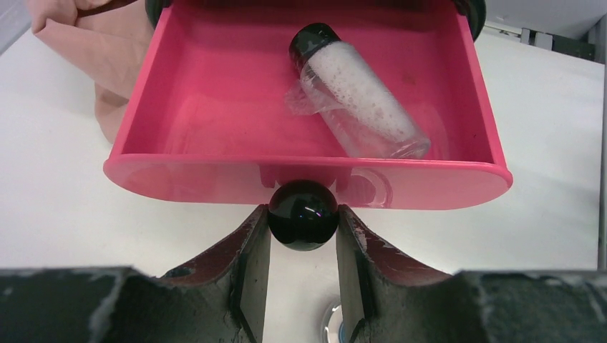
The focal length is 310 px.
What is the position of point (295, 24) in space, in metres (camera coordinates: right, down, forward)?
(-0.009, -0.096, 0.199)

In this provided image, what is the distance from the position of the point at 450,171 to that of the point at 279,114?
9.6 cm

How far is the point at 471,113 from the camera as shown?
5.94 inches

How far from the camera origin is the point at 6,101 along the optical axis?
0.359 m

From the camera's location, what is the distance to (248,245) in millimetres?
93

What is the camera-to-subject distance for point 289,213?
123 mm

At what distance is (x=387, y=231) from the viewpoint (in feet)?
0.959

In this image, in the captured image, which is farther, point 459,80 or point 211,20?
point 211,20

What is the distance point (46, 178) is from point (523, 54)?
0.562m

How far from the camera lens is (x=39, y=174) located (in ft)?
1.047

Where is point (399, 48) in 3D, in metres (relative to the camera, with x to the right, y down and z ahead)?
(0.057, -0.077, 0.191)

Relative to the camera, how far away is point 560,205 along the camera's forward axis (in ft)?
0.988

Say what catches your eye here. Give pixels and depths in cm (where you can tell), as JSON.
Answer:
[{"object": "magenta drawer", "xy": [215, 179], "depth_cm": 13.4}, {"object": "clear black-capped vial", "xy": [361, 100]}]

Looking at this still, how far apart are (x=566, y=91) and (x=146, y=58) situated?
43.3 centimetres

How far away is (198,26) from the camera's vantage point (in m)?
0.197

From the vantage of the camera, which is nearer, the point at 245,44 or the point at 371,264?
the point at 371,264

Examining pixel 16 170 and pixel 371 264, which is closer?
pixel 371 264

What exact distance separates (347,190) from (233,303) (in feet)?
0.275
